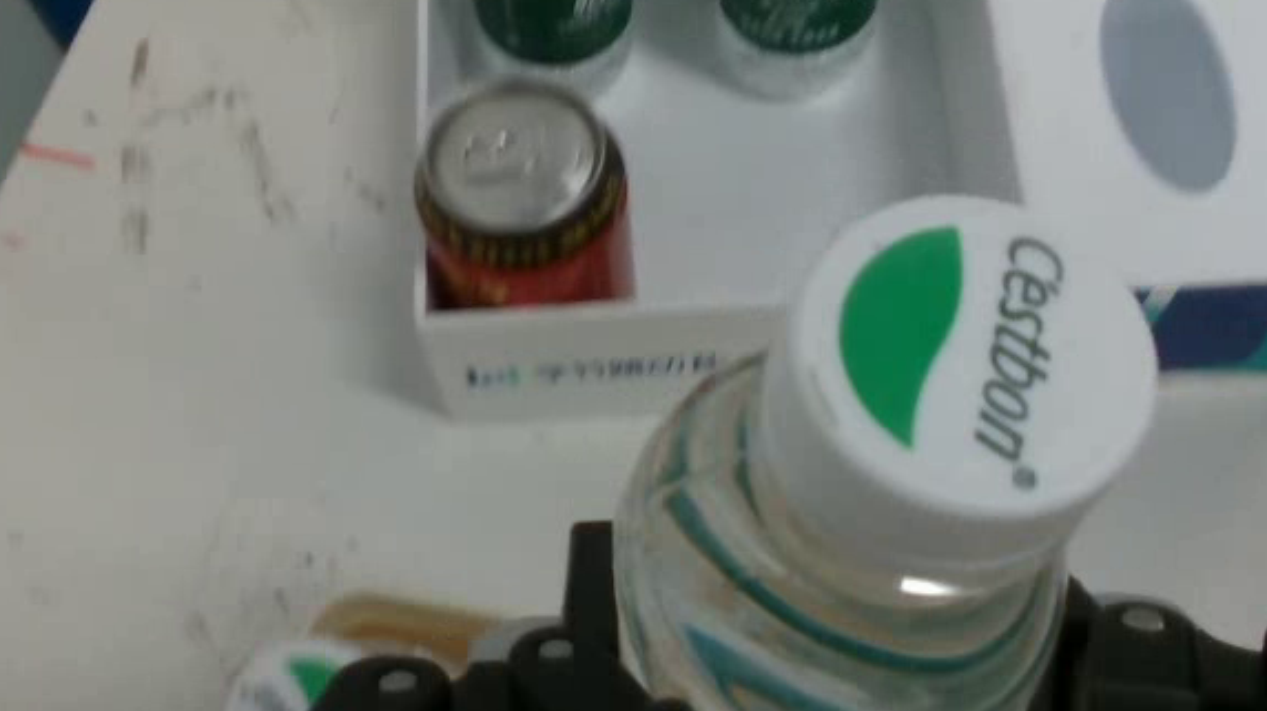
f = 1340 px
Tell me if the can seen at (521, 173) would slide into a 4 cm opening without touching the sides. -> no
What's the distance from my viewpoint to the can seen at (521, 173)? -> Close to 38.8 cm.
